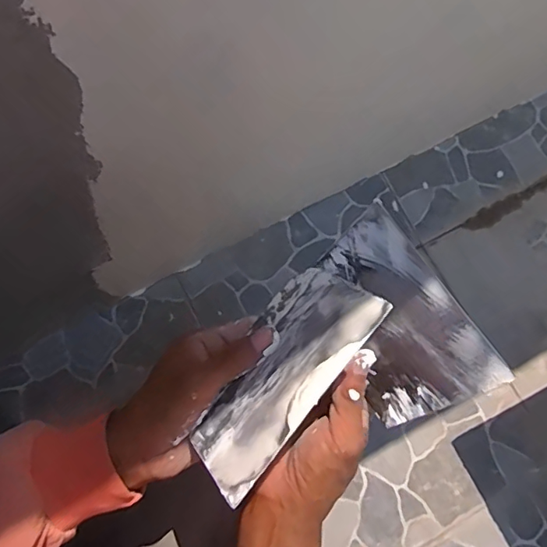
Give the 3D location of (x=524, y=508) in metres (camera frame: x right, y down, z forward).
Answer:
(0.365, 0.341, 0.750)

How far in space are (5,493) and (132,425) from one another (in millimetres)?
86

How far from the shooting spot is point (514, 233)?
2.861 feet

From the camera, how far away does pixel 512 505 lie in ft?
2.46

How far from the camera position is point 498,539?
0.74 metres

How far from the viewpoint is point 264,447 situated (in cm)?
29.3

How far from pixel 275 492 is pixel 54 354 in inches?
20.65

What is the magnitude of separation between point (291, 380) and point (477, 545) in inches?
23.75

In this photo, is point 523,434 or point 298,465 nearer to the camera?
point 298,465

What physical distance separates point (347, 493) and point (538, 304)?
1.420 ft

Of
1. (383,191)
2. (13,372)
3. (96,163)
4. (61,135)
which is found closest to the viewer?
(61,135)

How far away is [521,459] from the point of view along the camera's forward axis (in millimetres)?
765

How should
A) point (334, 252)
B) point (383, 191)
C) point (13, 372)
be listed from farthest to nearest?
1. point (383, 191)
2. point (13, 372)
3. point (334, 252)

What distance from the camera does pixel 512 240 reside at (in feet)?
2.85

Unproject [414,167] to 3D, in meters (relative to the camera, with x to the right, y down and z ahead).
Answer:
(0.239, -0.179, 0.871)

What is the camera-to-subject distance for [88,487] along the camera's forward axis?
33.2 centimetres

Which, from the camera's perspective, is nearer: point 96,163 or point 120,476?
point 120,476

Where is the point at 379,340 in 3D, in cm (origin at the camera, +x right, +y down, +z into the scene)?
(7.3, 4.6, 35.5)

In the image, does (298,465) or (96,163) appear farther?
(96,163)

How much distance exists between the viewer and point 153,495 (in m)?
0.51

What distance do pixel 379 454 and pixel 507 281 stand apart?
1.165ft

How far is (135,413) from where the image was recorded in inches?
13.40

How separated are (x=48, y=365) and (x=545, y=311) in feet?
2.57
